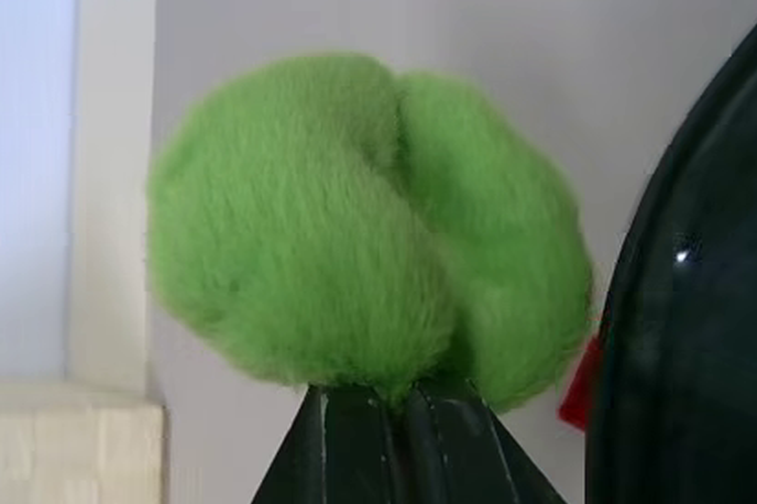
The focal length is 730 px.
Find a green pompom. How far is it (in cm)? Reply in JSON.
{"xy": [360, 228], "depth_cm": 8.9}
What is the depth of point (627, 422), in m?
0.142
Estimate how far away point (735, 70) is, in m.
0.125
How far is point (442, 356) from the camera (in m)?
0.093
